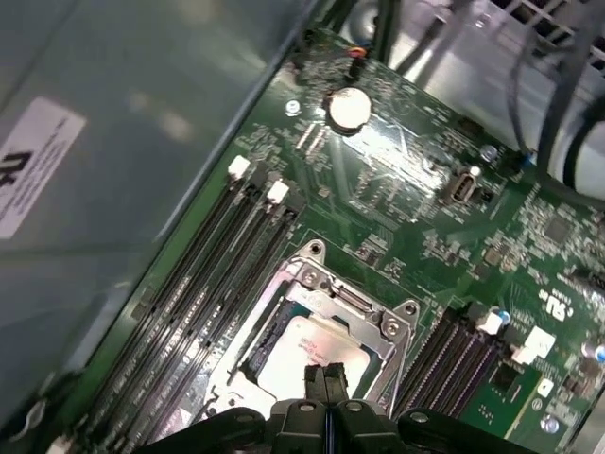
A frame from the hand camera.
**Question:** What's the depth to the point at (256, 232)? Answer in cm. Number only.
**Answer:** 18.0

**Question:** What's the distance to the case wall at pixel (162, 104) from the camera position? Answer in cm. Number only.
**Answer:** 10.7

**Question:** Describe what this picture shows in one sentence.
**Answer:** A black gripper is held over a green computer motherboard inside a metal case, with a processor in its socket, memory slots on both sides and a coin battery near the top.

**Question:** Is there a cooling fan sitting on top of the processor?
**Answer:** No, it's uncovered.

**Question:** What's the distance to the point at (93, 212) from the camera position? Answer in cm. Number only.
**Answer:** 10.6

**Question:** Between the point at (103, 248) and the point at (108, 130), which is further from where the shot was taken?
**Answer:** point at (103, 248)

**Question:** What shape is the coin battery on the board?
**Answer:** Round

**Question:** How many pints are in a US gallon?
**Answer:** Eight pints

